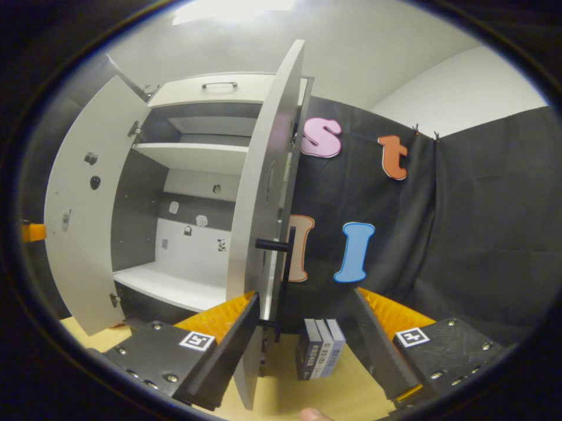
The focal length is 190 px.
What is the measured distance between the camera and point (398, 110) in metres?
1.17

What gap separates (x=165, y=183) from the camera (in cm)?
67.5

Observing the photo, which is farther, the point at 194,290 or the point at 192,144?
the point at 194,290

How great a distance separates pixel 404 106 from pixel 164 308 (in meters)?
2.21

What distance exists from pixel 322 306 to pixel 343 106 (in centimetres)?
116.1

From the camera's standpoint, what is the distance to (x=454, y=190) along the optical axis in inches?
23.17

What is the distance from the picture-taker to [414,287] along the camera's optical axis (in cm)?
70.9

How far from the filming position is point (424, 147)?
74.5 cm

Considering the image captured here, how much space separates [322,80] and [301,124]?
167.4cm

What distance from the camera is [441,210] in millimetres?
660

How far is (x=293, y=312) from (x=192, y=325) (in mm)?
843

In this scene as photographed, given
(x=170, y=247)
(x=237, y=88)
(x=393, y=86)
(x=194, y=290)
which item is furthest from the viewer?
(x=393, y=86)

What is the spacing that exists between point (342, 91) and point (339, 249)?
1.89m

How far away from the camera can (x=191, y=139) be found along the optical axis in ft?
2.26

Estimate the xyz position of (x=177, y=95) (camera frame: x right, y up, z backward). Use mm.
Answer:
(-360, 433, -433)

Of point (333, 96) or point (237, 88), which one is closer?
point (237, 88)

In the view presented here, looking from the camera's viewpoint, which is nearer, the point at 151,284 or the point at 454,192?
the point at 151,284

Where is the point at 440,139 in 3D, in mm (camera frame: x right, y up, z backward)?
(868, 468, -679)

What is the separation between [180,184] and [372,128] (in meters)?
0.94

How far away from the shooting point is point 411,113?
1.01m

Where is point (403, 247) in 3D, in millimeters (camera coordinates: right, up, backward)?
(572, -198, -723)

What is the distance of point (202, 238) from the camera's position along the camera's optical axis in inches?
26.64

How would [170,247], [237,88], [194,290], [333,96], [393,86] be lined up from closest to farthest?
1. [237,88]
2. [194,290]
3. [170,247]
4. [393,86]
5. [333,96]
